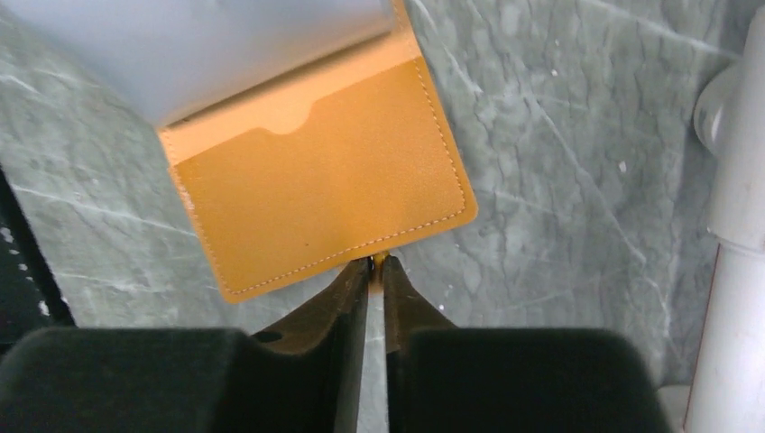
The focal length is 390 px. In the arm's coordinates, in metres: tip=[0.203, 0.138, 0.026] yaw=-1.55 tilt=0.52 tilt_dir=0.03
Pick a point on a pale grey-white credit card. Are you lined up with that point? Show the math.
Pale grey-white credit card: at (179, 53)
Where the gripper would land: (377, 241)
Error right in the image ≈ -0.059 m
Error up in the image ≈ 0.074 m
Image right, in the arm's axes = (cos(yaw), sin(yaw)) = (cos(-1.55), sin(-1.55)) = (0.021, -1.000)
Image up, in the arm's axes = (-sin(yaw), cos(yaw)) = (1.000, 0.021)
Move = error right × image right + error up × image up = -0.059 × (0.021, -1.000) + 0.074 × (1.000, 0.021) = (0.073, 0.061) m
Target = tip + move = (0.203, 0.138) + (0.073, 0.061) = (0.276, 0.199) m
Length of the move = √(0.073² + 0.061²) = 0.095 m
Lined up (within 0.02 m)? 0.095 ≥ 0.02, so no
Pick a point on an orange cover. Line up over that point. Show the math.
Orange cover: at (317, 170)
Where the gripper would land: (377, 241)
Error right in the image ≈ -0.020 m
Error up in the image ≈ 0.035 m
Image right, in the arm's axes = (cos(yaw), sin(yaw)) = (cos(-1.55), sin(-1.55)) = (0.021, -1.000)
Image up, in the arm's axes = (-sin(yaw), cos(yaw)) = (1.000, 0.021)
Move = error right × image right + error up × image up = -0.020 × (0.021, -1.000) + 0.035 × (1.000, 0.021) = (0.035, 0.021) m
Target = tip + move = (0.203, 0.138) + (0.035, 0.021) = (0.238, 0.159) m
Length of the move = √(0.035² + 0.021²) = 0.041 m
Lined up to begin with (within 0.02 m)? 0.041 ≥ 0.02, so no
